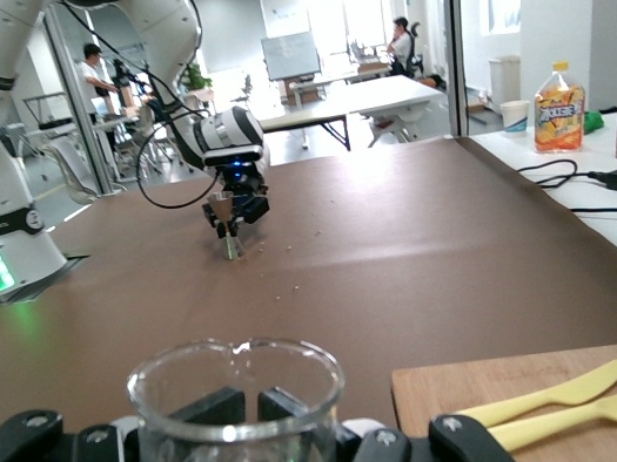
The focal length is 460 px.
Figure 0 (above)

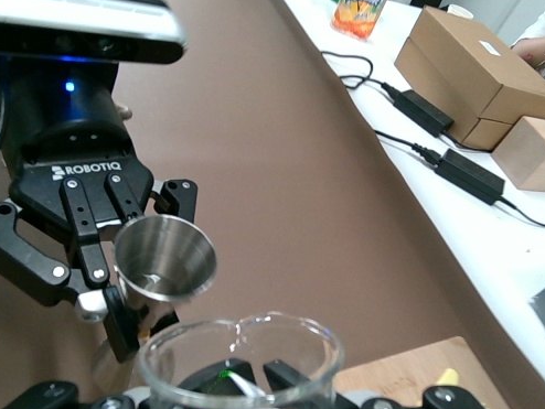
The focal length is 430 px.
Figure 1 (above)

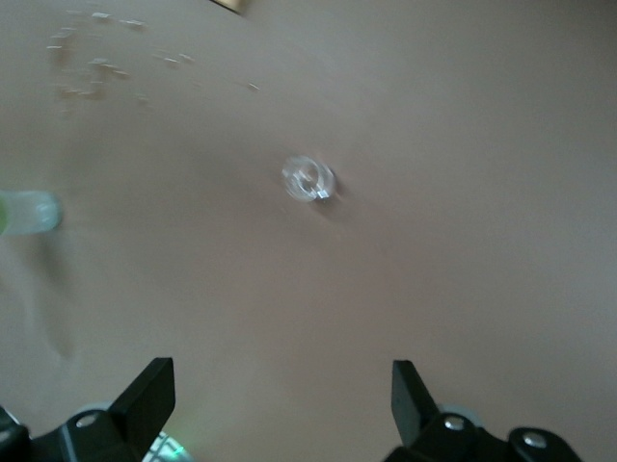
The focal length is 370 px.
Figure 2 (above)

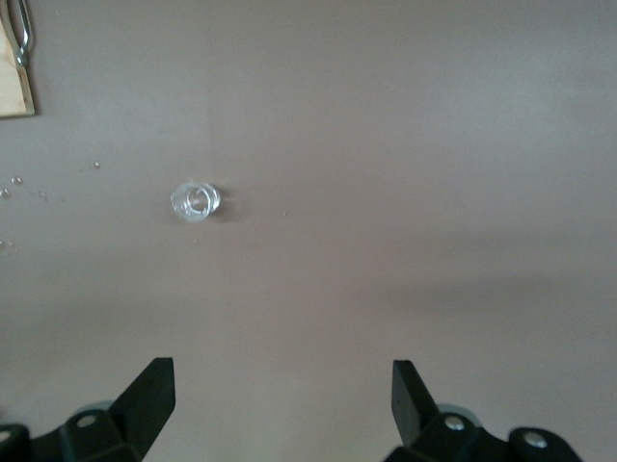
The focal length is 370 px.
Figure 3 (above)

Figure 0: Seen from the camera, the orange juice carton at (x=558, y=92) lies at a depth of 1.038 m.
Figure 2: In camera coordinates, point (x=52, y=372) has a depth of 0.711 m.
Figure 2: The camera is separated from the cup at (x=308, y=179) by 0.490 m.
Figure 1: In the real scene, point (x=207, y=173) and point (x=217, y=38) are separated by 0.358 m, point to point.
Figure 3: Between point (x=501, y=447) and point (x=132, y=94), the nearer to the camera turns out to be point (x=501, y=447).
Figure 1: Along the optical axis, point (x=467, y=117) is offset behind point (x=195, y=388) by 0.630 m.
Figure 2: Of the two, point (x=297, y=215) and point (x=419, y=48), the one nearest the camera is point (x=419, y=48).
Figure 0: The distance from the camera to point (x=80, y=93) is 1.401 m.
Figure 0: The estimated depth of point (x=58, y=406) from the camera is 0.506 m.
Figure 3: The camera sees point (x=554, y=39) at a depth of 0.486 m.
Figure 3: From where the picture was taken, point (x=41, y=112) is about 0.510 m away.
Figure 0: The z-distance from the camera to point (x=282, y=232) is 0.896 m.
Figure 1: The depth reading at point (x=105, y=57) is 0.207 m.
